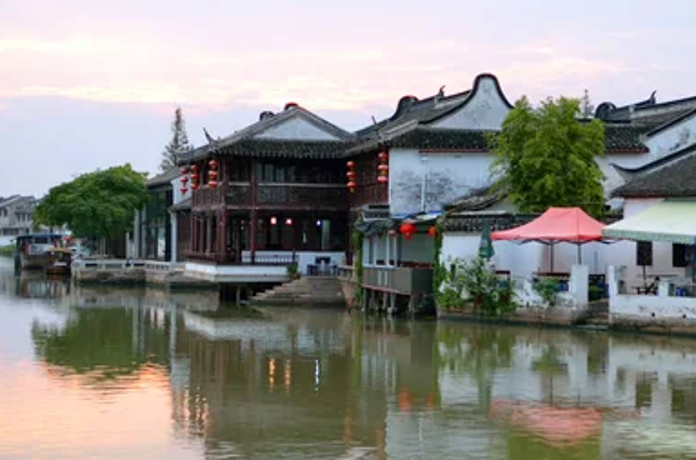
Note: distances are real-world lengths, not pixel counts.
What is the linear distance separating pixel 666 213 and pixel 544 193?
13.0 ft

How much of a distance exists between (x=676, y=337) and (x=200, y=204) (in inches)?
958

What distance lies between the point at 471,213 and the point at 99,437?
18.3 meters

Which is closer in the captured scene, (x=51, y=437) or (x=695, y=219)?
(x=51, y=437)

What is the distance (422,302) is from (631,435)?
55.8 ft

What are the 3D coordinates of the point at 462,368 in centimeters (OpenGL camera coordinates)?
(211, -254, -2222)

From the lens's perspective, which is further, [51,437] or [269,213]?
[269,213]

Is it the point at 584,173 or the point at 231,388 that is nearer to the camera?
the point at 231,388

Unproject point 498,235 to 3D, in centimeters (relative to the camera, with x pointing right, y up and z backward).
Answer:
(372, -13, -2971)

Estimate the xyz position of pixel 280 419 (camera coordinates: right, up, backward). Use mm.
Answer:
(-907, -2556, -16466)

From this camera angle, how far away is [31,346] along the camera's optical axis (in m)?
26.5

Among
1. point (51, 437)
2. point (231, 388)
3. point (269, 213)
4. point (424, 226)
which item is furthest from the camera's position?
point (269, 213)

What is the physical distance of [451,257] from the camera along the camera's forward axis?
103ft

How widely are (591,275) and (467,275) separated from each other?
121 inches

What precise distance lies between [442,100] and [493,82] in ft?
12.6

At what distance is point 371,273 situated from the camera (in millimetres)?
34835

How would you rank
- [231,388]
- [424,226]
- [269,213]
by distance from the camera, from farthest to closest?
1. [269,213]
2. [424,226]
3. [231,388]

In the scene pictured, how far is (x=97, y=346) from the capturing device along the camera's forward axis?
2669cm

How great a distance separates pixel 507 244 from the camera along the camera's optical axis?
30743 mm

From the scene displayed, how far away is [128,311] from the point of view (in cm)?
3716

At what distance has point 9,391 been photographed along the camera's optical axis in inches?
760

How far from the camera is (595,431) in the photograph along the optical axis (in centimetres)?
1549

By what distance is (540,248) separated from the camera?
30.7 meters
